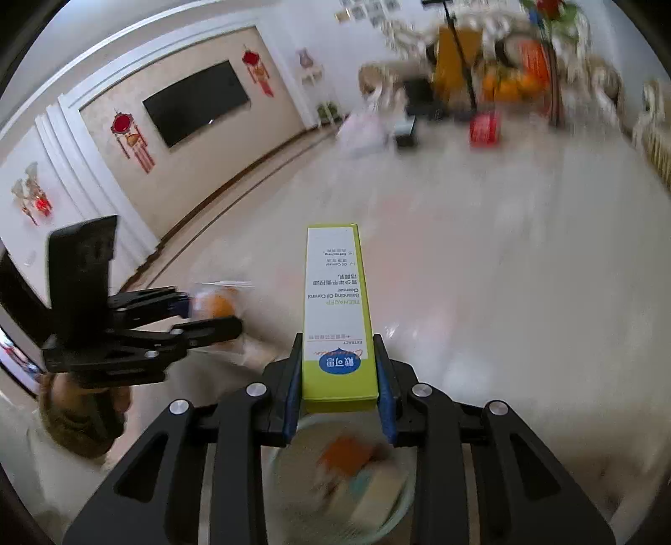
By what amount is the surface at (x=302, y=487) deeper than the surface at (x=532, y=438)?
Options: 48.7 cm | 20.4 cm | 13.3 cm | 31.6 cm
31.6 cm
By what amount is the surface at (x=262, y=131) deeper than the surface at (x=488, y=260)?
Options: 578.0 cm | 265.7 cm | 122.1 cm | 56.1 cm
265.7 cm
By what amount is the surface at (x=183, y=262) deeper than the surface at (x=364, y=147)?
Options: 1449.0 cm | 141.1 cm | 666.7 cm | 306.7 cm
141.1 cm
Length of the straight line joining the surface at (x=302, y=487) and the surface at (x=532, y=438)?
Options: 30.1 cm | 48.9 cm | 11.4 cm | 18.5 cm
48.9 cm
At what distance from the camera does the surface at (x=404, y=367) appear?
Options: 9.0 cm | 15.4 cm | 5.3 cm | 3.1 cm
9.0 cm
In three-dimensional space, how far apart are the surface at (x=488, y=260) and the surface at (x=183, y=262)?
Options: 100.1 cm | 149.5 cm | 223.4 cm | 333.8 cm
223.4 cm
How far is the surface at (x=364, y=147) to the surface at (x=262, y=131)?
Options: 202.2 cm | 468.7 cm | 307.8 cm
307.8 cm
